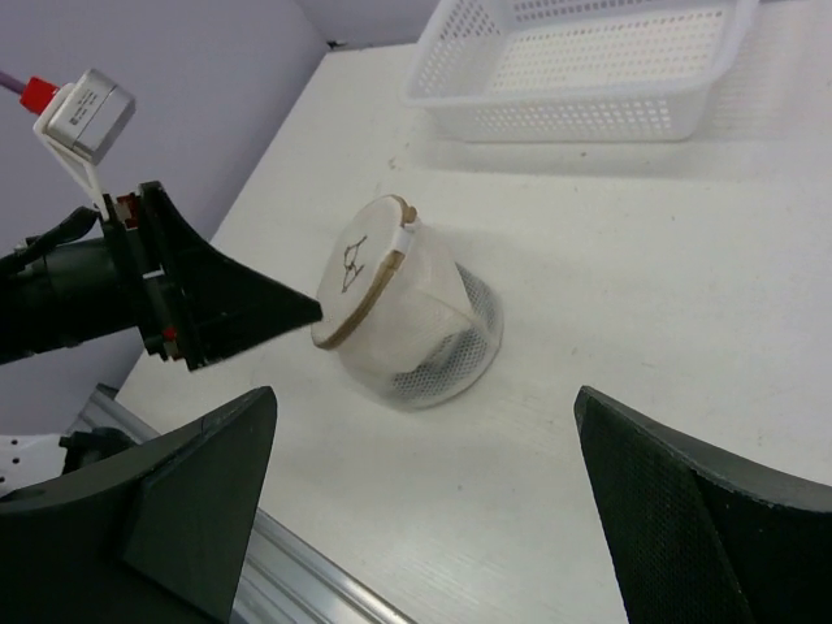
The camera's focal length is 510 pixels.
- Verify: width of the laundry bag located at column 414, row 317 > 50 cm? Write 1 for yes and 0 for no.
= 0
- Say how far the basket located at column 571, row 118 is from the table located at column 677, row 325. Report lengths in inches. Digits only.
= 9.2
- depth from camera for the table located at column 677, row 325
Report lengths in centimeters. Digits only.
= 43.1
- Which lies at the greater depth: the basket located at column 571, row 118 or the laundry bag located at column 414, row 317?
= basket
